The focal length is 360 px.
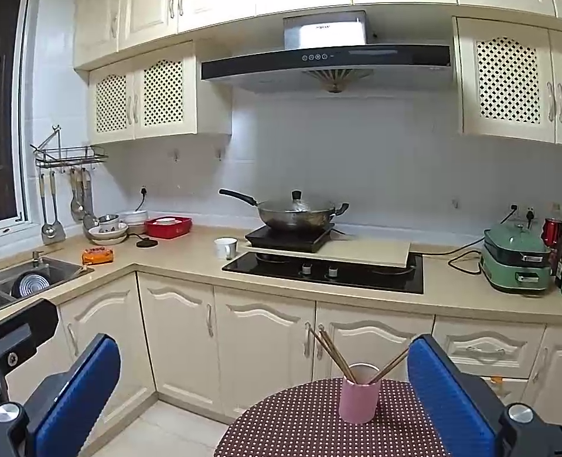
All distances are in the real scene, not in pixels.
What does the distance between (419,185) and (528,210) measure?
1.754 ft

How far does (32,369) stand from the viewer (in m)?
0.964

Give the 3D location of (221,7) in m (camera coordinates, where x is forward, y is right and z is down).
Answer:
(1.238, -0.224, -0.880)

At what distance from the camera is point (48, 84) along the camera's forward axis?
1486 mm

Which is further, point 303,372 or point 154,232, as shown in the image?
point 154,232

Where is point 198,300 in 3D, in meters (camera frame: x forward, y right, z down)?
(1.381, -0.321, 0.281)

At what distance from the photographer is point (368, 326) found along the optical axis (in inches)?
45.11

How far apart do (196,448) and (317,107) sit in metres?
1.644

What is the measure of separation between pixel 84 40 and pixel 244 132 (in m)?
1.035

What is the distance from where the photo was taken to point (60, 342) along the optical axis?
1088 mm

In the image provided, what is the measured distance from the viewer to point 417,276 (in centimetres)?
127.6

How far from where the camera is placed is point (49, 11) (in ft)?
4.499

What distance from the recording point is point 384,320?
1119 millimetres

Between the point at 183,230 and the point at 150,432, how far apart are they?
107.8 cm

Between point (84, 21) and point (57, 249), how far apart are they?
4.067 ft

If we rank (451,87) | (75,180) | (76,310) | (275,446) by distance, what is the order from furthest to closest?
(75,180) > (451,87) > (76,310) > (275,446)

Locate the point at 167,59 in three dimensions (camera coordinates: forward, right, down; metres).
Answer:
(1.509, -0.523, -0.796)

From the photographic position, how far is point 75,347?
3.798ft

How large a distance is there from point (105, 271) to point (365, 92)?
53.59 inches

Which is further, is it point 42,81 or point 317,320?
point 42,81

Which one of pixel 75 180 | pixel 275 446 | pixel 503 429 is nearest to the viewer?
pixel 503 429

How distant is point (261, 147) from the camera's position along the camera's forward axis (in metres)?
1.771
